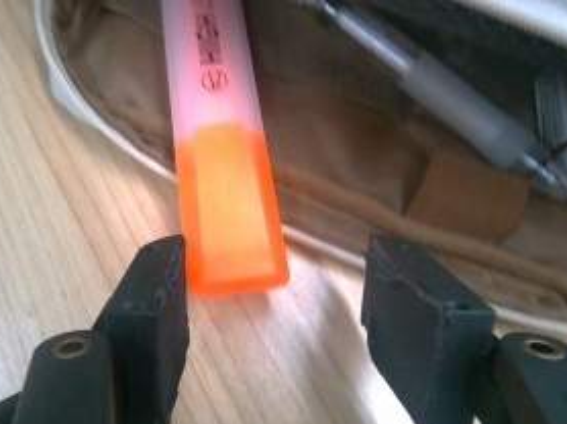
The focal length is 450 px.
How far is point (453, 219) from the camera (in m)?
0.119
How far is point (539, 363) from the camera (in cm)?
6.0
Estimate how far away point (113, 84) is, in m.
0.140
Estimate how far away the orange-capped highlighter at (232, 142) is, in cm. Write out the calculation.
Physical size: about 2.0 cm
Opposite edges: (175, 150), (264, 139)
Apparent size = sqrt((264 - 175)^2 + (150 - 139)^2) = 90 px
Distance = focal length * physical size / apparent size = 450 * 2.0 / 90 = 10.0 cm
